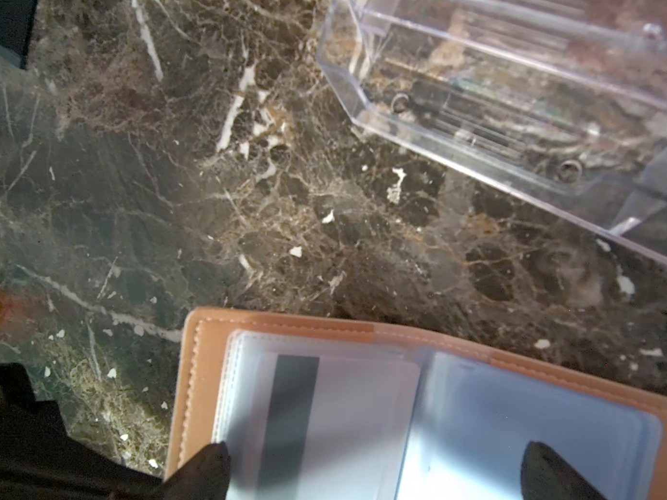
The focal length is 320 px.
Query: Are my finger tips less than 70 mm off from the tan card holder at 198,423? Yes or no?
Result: yes
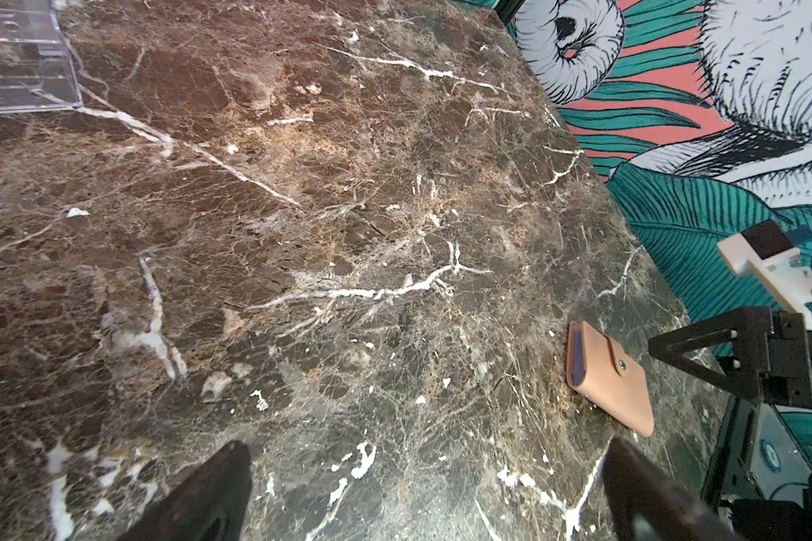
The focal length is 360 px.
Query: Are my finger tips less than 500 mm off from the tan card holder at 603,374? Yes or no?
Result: yes
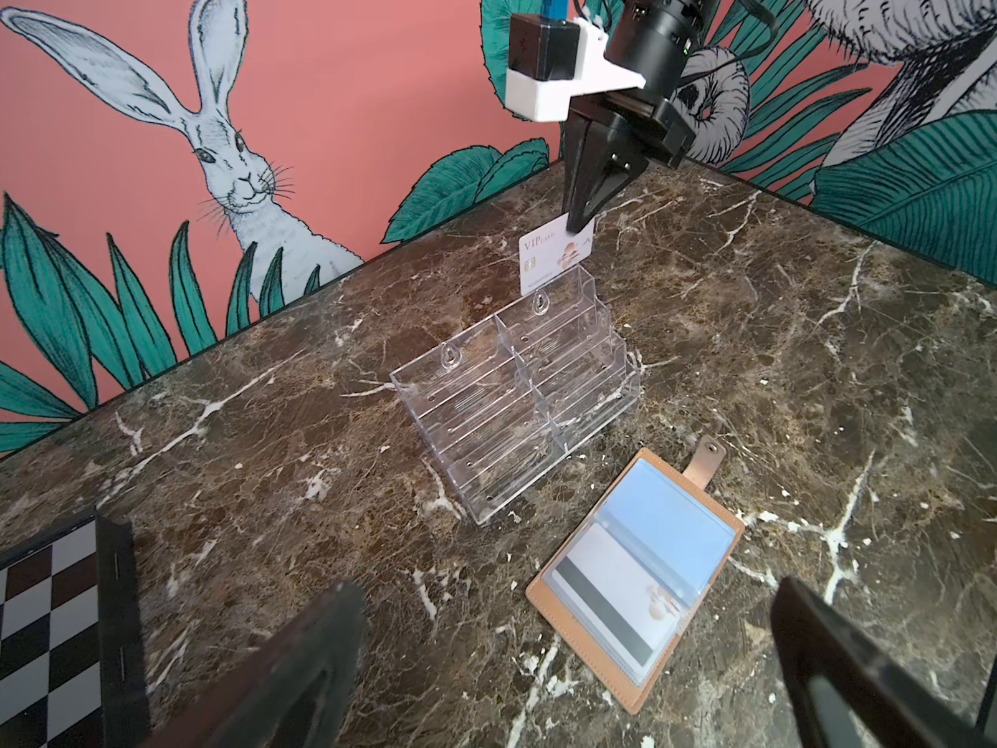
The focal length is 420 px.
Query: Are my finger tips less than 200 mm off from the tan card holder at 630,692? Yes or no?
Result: no
